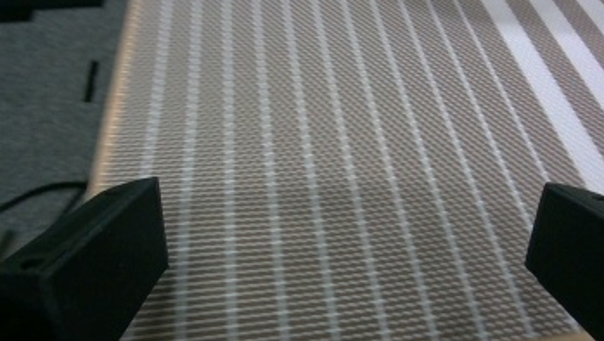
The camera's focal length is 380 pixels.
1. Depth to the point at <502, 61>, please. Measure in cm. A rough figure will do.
15
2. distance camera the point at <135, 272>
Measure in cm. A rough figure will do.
8
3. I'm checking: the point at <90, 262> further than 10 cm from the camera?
no
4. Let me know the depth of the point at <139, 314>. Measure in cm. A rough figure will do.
10
